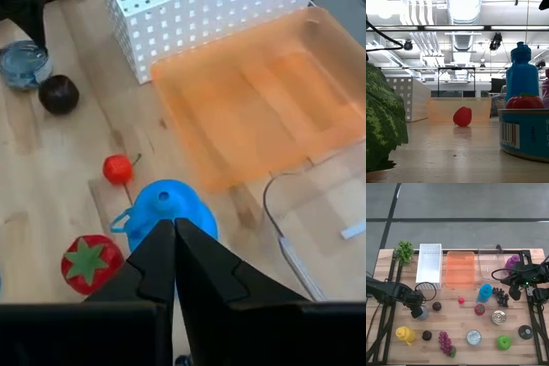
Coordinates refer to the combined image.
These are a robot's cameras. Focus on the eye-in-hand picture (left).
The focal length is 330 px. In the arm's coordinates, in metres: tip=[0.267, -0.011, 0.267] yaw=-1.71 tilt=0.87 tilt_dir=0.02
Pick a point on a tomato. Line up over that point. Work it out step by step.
Tomato: at (89, 259)
Where the gripper would land: (206, 320)
Offset right in the image ≈ -0.110 m
Offset up in the image ≈ 0.054 m
Image right, in the arm's axes = (cos(yaw), sin(yaw)) = (cos(-1.71), sin(-1.71)) = (-0.139, -0.990)
Image up, in the arm's axes = (-sin(yaw), cos(yaw)) = (0.990, -0.139)
Move = offset right × image right + offset up × image up = -0.110 × (-0.139, -0.990) + 0.054 × (0.990, -0.139) = (0.069, 0.101) m
New position = tip + move = (0.267, -0.011) + (0.069, 0.101) = (0.336, 0.090) m
Distance to move = √(0.069² + 0.101²) = 0.122 m
Lined up before the move (within 0.02 m)? 0.122 ≥ 0.02, so no
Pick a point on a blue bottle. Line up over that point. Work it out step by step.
Blue bottle: at (165, 208)
Where the gripper would land: (206, 320)
Offset right in the image ≈ -0.016 m
Offset up in the image ≈ 0.047 m
Image right, in the arm's axes = (cos(yaw), sin(yaw)) = (cos(-1.71), sin(-1.71)) = (-0.139, -0.990)
Image up, in the arm's axes = (-sin(yaw), cos(yaw)) = (0.990, -0.139)
Move = offset right × image right + offset up × image up = -0.016 × (-0.139, -0.990) + 0.047 × (0.990, -0.139) = (0.049, 0.009) m
New position = tip + move = (0.267, -0.011) + (0.049, 0.009) = (0.316, -0.002) m
Distance to move = √(0.049² + 0.009²) = 0.050 m
Lined up before the move (within 0.02 m)? 0.050 ≥ 0.02, so no
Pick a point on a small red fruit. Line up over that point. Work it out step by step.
Small red fruit: at (117, 167)
Where the gripper would land: (206, 320)
Offset right in the image ≈ -0.093 m
Offset up in the image ≈ 0.175 m
Image right, in the arm's axes = (cos(yaw), sin(yaw)) = (cos(-1.71), sin(-1.71)) = (-0.139, -0.990)
Image up, in the arm's axes = (-sin(yaw), cos(yaw)) = (0.990, -0.139)
Move = offset right × image right + offset up × image up = -0.093 × (-0.139, -0.990) + 0.175 × (0.990, -0.139) = (0.186, 0.068) m
New position = tip + move = (0.267, -0.011) + (0.186, 0.068) = (0.453, 0.057) m
Distance to move = √(0.186² + 0.068²) = 0.198 m
Lined up before the move (within 0.02 m)? 0.198 ≥ 0.02, so no
